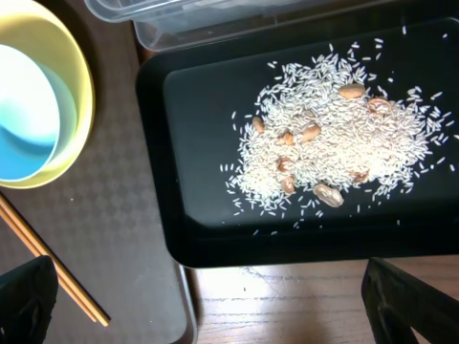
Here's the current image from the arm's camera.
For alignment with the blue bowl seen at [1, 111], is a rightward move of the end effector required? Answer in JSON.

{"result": false}

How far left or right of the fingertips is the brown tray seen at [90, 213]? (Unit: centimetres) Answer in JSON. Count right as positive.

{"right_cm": -12.4}

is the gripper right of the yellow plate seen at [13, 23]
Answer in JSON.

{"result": true}

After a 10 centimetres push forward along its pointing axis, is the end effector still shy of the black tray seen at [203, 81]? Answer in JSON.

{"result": true}

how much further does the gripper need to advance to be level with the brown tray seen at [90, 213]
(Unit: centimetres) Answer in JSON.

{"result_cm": 20.9}

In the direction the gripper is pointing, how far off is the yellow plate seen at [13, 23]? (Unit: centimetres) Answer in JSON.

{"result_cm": 25.8}

